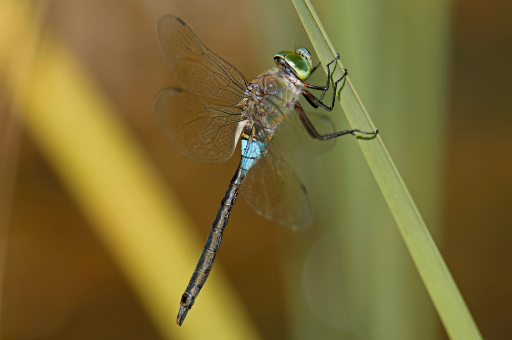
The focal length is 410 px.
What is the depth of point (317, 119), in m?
0.087
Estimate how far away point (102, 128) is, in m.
0.092
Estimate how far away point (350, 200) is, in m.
0.086
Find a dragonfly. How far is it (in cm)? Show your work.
Position in the image: (243, 120)
Opposite edges: (182, 20), (266, 217)
Apparent size = sqrt((266 - 182)^2 + (217 - 20)^2) = 214 px
Actual size ≈ 4.9 cm
Depth = focal length * actual size / apparent size = 410 * 4.9 / 214 = 9.4 cm
